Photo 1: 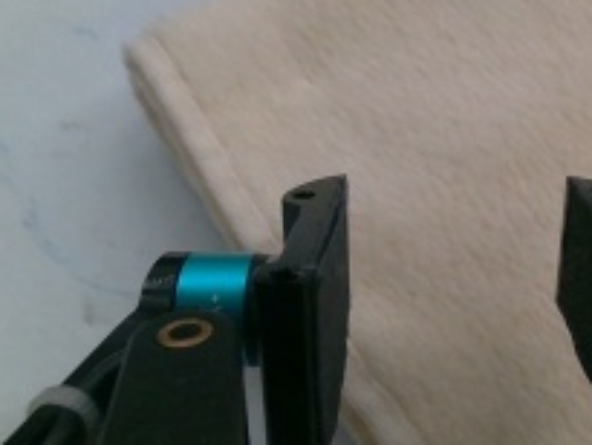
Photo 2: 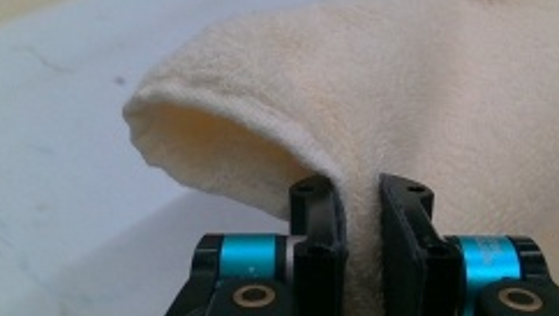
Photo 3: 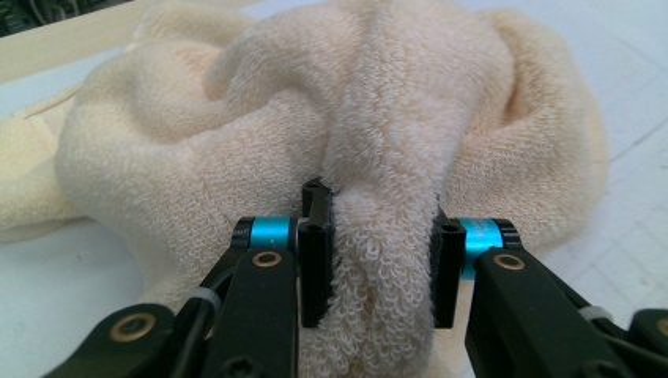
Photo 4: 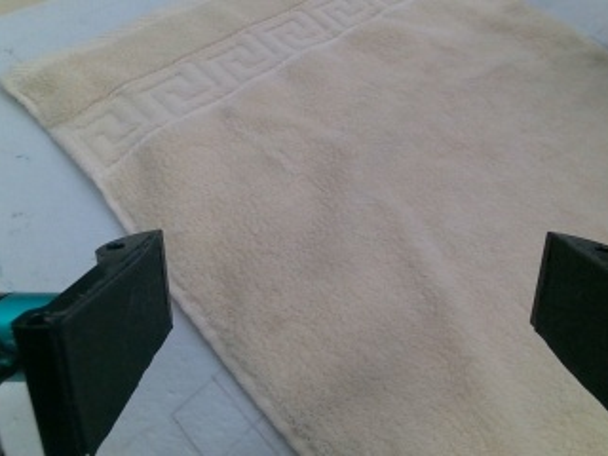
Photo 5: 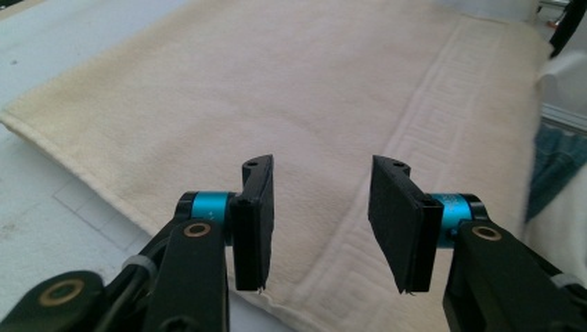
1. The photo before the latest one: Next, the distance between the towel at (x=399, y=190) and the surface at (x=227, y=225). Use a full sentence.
The actual distance between the towel at (x=399, y=190) and the surface at (x=227, y=225) is close to 9.3 centimetres.
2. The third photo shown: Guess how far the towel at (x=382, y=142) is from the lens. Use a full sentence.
In camera coordinates, the towel at (x=382, y=142) has a depth of 9.1 centimetres.
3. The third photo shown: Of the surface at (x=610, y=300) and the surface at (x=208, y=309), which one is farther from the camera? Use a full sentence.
When the surface at (x=208, y=309) and the surface at (x=610, y=300) are compared by camera distance, the farther is the surface at (x=610, y=300).
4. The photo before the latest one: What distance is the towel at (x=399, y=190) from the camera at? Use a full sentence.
The camera's distance to the towel at (x=399, y=190) comes out to 22.2 centimetres.
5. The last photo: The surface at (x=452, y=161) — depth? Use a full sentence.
The surface at (x=452, y=161) sits 21.0 centimetres from the camera.
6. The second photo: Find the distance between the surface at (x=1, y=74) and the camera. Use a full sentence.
The surface at (x=1, y=74) appears at a camera distance of 28.4 centimetres.
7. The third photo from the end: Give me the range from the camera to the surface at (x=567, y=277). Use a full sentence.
The surface at (x=567, y=277) is at a depth of 16.0 centimetres.
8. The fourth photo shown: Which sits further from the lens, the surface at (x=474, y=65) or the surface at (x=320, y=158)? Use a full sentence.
Given the surface at (x=320, y=158) and the surface at (x=474, y=65), the farther one from the lens is the surface at (x=474, y=65).
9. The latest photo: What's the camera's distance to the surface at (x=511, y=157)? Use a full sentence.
The surface at (x=511, y=157) has a depth from the camera of 21.2 centimetres.
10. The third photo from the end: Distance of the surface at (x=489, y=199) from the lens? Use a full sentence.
The surface at (x=489, y=199) has a depth from the camera of 12.2 centimetres.
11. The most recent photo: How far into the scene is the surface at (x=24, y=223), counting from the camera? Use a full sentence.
The depth of the surface at (x=24, y=223) is 18.3 centimetres.
